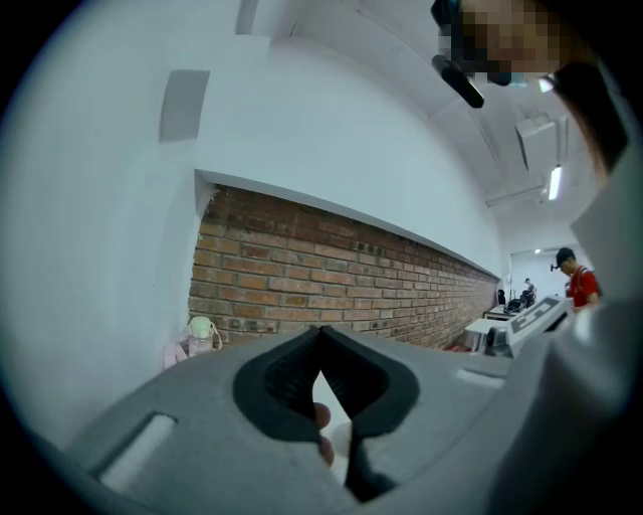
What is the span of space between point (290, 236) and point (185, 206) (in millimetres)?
406

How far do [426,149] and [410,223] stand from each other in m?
0.80

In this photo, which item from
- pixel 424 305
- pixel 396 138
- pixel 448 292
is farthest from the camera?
pixel 448 292

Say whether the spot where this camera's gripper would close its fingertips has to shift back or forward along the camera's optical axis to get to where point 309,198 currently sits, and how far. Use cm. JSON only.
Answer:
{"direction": "forward", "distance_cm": 43.2}

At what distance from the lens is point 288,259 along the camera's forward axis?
2.032ft

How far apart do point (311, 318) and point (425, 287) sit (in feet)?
2.91

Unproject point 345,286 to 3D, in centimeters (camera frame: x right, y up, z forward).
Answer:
(11.9, -15.3, 71.2)

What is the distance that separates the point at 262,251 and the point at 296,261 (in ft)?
0.48

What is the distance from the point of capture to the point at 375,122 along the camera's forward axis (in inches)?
27.41

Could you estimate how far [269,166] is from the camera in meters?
0.46

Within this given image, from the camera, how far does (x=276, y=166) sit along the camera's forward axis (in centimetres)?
46.6

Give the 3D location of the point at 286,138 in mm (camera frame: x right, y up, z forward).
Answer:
(-125, 434, 479)

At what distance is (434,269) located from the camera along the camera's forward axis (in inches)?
41.33

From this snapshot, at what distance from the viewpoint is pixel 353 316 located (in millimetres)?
714

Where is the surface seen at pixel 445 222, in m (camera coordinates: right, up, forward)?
(0.914, 0.231, 0.910)

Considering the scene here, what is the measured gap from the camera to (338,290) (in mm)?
696

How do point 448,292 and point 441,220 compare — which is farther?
point 448,292

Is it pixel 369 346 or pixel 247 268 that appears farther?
pixel 247 268

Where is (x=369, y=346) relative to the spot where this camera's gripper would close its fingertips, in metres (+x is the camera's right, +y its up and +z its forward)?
(0.019, 0.002, -0.035)

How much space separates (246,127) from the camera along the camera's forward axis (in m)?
0.42

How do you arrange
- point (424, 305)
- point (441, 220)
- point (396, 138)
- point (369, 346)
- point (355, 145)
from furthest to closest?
point (424, 305) → point (441, 220) → point (396, 138) → point (355, 145) → point (369, 346)

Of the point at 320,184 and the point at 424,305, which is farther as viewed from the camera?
the point at 424,305

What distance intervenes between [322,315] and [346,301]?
13.7 cm

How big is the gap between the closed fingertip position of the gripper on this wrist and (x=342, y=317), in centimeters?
63.8

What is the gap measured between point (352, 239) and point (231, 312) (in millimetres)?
627

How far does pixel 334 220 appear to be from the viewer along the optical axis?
718mm

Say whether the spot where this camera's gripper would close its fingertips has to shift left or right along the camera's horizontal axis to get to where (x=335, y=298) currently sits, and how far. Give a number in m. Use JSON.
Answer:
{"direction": "right", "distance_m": 0.061}
